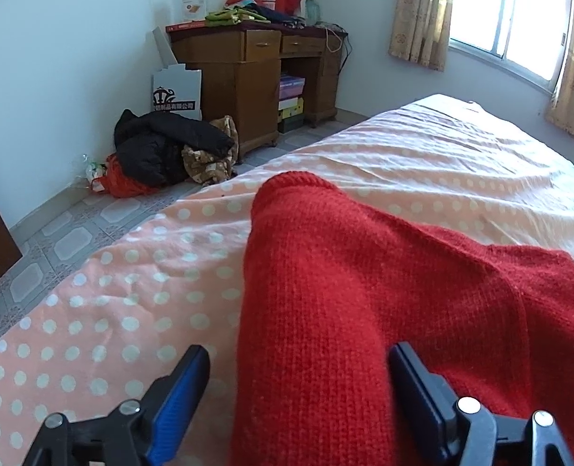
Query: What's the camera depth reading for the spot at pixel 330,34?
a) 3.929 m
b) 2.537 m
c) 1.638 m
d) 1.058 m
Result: c)
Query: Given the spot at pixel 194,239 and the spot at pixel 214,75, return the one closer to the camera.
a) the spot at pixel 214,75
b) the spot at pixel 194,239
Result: b)
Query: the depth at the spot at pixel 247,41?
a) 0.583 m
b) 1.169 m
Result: b)
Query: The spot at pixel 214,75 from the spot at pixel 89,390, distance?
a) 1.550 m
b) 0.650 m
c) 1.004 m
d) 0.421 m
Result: a)
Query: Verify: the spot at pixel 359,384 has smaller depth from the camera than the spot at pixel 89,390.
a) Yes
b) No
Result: a)
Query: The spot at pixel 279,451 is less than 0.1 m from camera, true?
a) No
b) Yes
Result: b)
